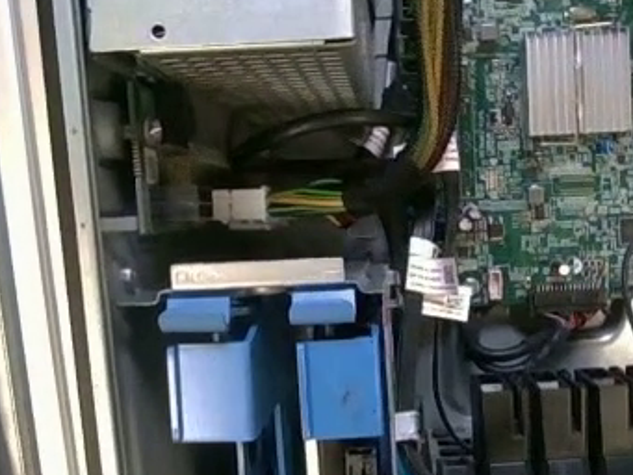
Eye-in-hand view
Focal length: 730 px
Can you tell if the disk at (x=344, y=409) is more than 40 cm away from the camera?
no
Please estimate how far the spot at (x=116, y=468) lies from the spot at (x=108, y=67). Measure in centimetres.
Around 10.0 cm.
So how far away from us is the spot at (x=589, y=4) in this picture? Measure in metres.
Its depth is about 0.310 m.
